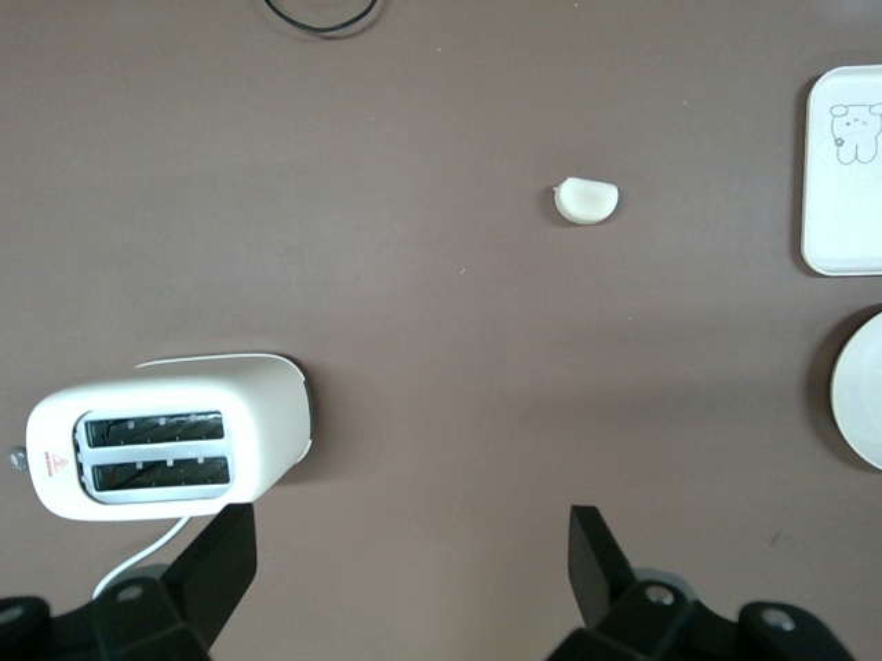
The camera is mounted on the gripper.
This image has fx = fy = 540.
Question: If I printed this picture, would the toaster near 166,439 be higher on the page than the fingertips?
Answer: Yes.

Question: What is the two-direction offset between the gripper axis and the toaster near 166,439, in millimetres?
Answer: To center the toaster near 166,439 on the tool axis, the gripper moves 265 millimetres to the left and 71 millimetres down.

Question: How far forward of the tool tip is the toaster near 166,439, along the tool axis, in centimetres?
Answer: Projected onto the approach axis, the distance from the fingertips to the toaster near 166,439 comes to 35.3 centimetres.

